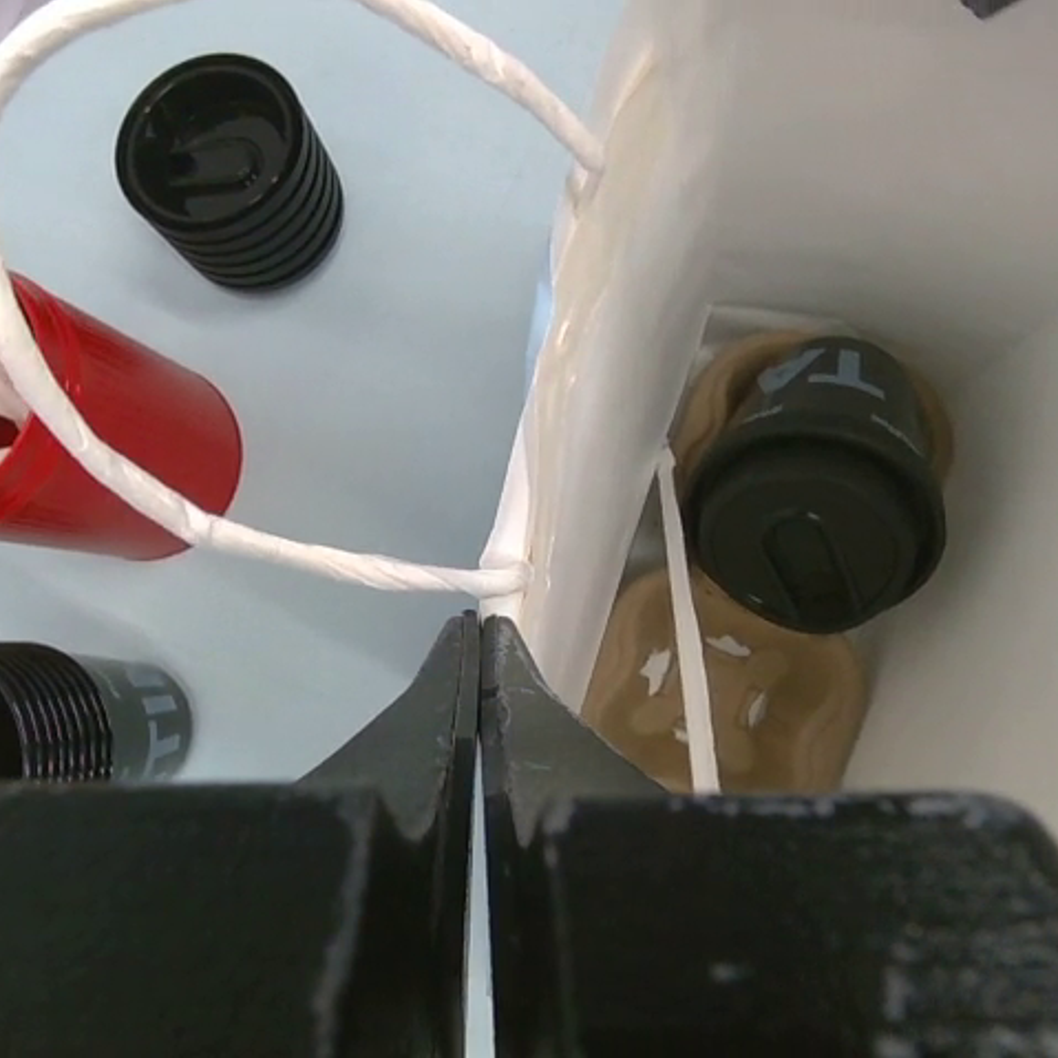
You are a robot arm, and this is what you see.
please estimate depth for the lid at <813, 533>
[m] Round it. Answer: 0.29 m
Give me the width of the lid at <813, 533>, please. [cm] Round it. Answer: 8 cm
